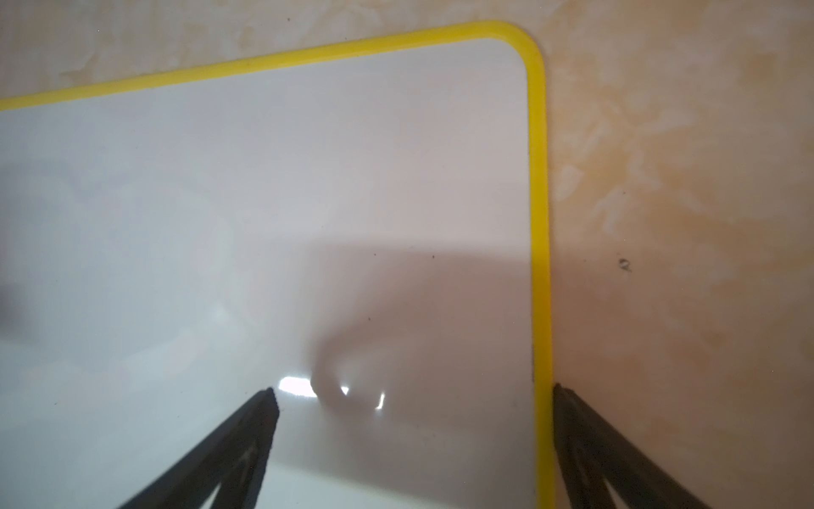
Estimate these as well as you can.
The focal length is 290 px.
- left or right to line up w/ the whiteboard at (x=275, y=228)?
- left
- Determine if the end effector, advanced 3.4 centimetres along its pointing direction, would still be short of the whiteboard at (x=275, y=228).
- yep
